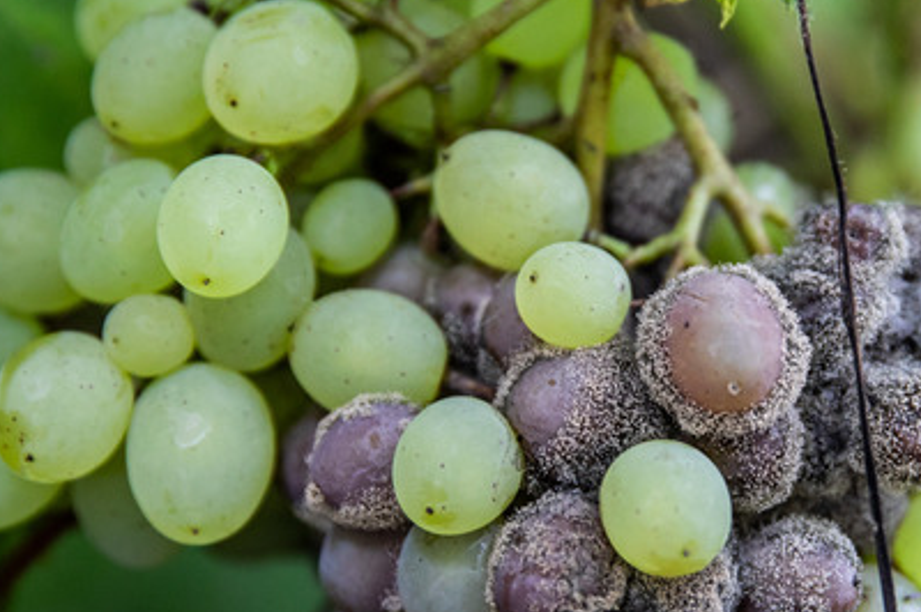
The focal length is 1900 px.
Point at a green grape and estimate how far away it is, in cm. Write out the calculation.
Location: (201, 452)
Endpoints: (192, 541), (208, 364)
Apparent span = sqrt((208 - 192)^2 + (541 - 364)^2) = 178 px
Actual span: about 1.7 cm
Depth = focal length * actual span / apparent span = 1900 * 1.7 / 178 = 18.1 cm
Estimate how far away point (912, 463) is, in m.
0.174
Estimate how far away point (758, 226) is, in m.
0.188
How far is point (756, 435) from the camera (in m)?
0.172
